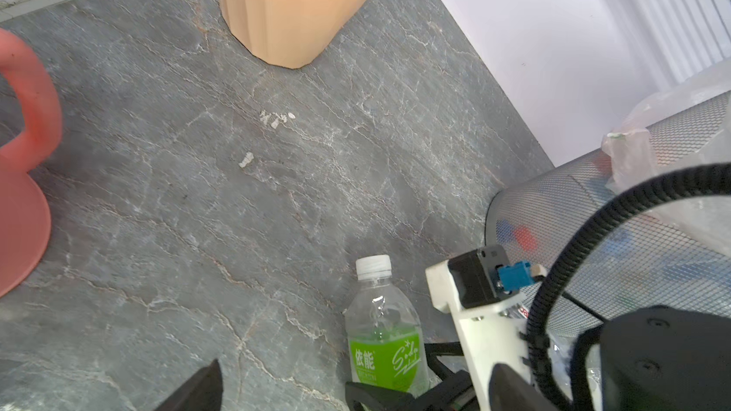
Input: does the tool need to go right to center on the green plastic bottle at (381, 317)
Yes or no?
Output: yes
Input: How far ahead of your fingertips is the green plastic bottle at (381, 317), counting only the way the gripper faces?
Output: 0.125 metres
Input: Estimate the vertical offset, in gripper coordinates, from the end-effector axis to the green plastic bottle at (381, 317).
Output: down 0.095 metres
